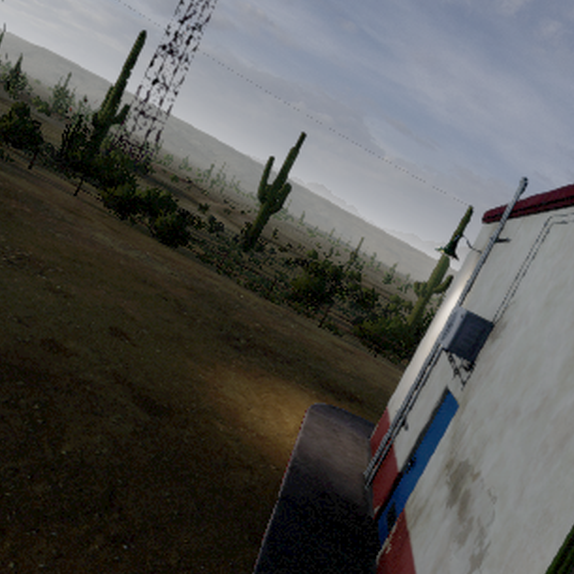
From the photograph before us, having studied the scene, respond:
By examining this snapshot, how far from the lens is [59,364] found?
8.58 metres

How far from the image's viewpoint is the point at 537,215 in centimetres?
800

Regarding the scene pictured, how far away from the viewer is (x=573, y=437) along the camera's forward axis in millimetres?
4099

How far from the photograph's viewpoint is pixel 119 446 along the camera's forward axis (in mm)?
7082

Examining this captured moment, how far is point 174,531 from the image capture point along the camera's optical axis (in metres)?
5.97

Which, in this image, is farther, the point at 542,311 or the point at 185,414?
the point at 185,414

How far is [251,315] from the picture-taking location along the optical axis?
18.9 meters

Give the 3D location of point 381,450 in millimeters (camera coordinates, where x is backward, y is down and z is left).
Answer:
(-9746, 2694, -1547)

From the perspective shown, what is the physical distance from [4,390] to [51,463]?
1.48 metres

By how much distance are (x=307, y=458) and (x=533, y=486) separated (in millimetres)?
5561

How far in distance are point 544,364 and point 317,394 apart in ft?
28.5

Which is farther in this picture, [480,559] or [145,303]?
[145,303]

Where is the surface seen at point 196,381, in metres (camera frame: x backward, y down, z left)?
(-10.52, 1.67, 1.56)

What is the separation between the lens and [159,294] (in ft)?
50.7

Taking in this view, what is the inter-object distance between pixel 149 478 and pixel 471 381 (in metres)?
3.90

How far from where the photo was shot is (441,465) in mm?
6641

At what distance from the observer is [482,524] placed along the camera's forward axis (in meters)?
4.82

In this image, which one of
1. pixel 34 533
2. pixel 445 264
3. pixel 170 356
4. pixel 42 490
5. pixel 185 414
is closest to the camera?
pixel 34 533

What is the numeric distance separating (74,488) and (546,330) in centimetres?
480

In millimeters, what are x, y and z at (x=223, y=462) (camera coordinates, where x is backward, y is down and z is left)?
(-8069, 2371, 850)

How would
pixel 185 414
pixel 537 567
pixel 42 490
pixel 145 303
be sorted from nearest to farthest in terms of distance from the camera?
pixel 537 567 < pixel 42 490 < pixel 185 414 < pixel 145 303

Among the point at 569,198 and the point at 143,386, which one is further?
the point at 143,386

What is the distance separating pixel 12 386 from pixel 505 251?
6.89 m
